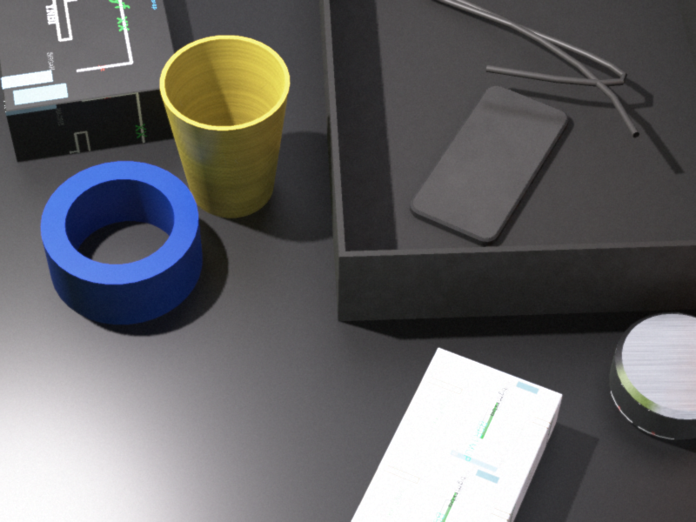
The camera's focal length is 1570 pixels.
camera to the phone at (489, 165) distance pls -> 117.4 centimetres
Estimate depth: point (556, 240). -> 114.3 centimetres
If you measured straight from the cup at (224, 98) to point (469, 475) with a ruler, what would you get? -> 34.4 centimetres
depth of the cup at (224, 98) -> 114.9 centimetres
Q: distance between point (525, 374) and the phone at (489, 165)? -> 17.9 centimetres
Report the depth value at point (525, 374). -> 107.7 centimetres
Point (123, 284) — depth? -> 105.9 centimetres
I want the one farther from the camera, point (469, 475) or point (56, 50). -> Point (56, 50)
